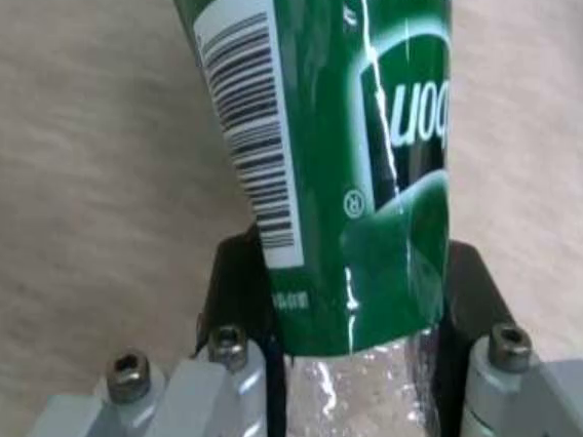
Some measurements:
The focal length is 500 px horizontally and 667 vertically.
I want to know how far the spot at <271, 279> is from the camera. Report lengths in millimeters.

The camera is 94 mm from the spot at <271, 279>.

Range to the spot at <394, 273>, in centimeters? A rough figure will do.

Roughly 9 cm from the viewpoint.

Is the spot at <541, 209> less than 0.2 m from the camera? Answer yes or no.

no

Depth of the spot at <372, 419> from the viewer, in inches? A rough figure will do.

That's 4 in.

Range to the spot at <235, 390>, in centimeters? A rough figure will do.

Somewhere near 8 cm.

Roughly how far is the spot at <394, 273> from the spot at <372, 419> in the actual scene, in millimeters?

Somewhere around 23 mm.

